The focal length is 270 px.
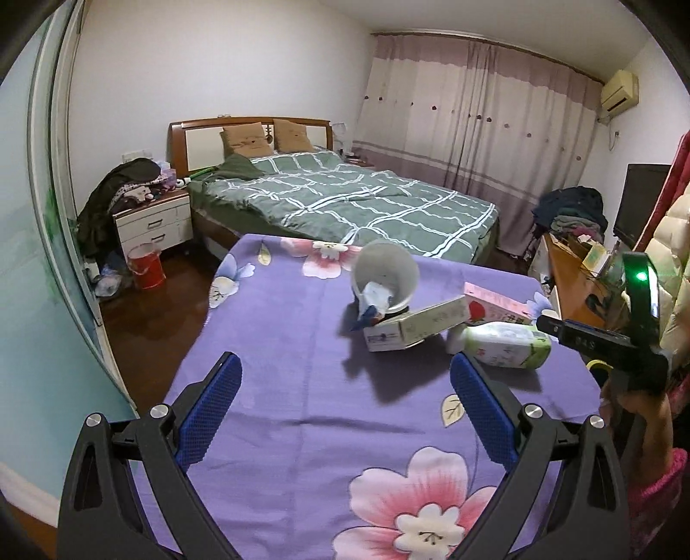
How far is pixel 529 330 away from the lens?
28.6 centimetres

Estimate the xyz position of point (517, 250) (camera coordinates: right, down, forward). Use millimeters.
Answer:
(1986, -384, 2520)

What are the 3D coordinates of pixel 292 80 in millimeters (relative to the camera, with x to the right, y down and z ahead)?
(-514, -2096, 2101)

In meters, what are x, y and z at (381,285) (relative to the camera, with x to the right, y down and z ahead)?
(0.051, 0.002, 0.345)

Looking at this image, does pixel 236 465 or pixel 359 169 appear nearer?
pixel 236 465

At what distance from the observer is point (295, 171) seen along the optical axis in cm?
200.1

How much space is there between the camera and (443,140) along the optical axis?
103.84 inches

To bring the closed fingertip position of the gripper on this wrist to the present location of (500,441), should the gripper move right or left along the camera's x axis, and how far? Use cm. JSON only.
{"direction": "right", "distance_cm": 5.1}

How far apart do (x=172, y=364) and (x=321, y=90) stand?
301.2 cm

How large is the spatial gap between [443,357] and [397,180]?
6.856 feet

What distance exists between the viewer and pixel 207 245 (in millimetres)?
1701

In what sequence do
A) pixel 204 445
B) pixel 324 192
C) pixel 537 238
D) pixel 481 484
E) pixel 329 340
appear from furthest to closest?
pixel 537 238
pixel 324 192
pixel 329 340
pixel 481 484
pixel 204 445

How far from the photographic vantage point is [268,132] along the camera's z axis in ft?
7.101

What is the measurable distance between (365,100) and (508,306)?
3.603 metres

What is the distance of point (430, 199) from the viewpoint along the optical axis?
1.691 meters

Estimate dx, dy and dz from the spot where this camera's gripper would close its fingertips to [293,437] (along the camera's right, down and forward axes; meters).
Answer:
(-0.043, 0.103, 0.077)

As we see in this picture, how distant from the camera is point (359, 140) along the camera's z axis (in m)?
3.222

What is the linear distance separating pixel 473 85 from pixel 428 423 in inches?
132.66

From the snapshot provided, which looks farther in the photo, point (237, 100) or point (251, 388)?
point (237, 100)

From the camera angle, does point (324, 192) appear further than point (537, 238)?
No

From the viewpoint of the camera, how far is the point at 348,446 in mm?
206

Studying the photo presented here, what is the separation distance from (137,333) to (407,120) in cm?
342.5

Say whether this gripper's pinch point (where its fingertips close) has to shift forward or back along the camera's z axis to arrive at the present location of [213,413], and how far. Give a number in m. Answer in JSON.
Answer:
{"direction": "back", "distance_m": 0.050}

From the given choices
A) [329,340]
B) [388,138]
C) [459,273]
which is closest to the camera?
[329,340]

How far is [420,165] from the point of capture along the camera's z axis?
2917 mm

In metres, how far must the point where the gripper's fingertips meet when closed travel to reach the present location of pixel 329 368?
0.161

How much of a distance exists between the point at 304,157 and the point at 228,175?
0.850 m
